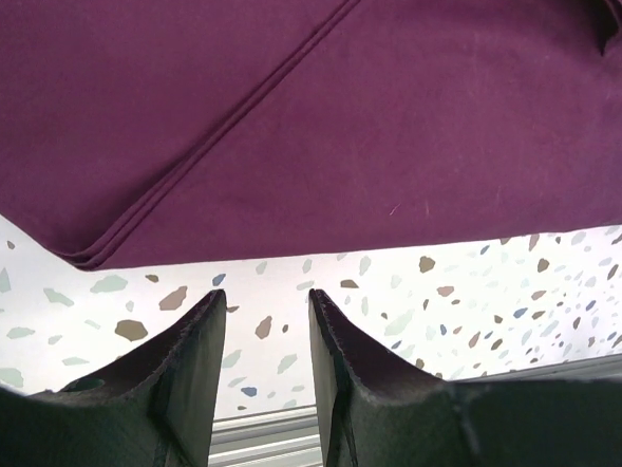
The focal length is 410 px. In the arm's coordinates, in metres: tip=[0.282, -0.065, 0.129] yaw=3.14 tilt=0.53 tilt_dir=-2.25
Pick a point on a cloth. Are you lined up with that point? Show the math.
Cloth: pixel (158, 116)
Going straight down, the gripper lands at: (209, 190)
Error right in the image ≈ -0.023 m
Error up in the image ≈ 0.045 m
Image right, in the arm's axes = (cos(yaw), sin(yaw)) = (cos(3.14), sin(3.14)) = (-1.000, 0.002)
Image up, in the arm's axes = (-sin(yaw), cos(yaw)) = (-0.002, -1.000)
Move = error right × image right + error up × image up = -0.023 × (-1.000, 0.002) + 0.045 × (-0.002, -1.000) = (0.023, -0.045) m
New position = tip + move = (0.282, -0.065) + (0.023, -0.045) = (0.305, -0.110) m
Length of the move = √(0.023² + (-0.045)²) = 0.051 m
Lined up (within 0.02 m)? 0.051 ≥ 0.02, so no
